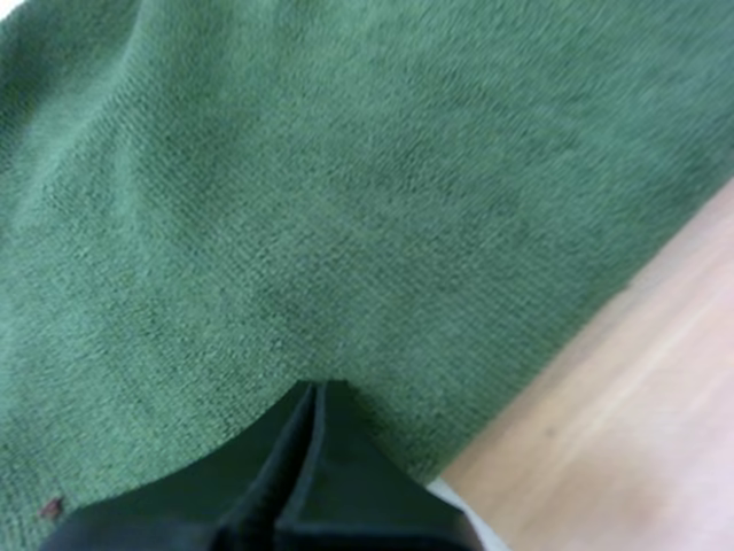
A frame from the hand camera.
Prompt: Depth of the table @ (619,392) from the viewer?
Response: 10.5cm

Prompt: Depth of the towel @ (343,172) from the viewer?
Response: 11.8cm

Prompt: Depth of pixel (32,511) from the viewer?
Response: 12.3cm

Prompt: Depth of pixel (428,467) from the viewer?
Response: 10.1cm

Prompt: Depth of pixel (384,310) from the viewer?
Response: 10.9cm

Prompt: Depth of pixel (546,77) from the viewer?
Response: 10.7cm

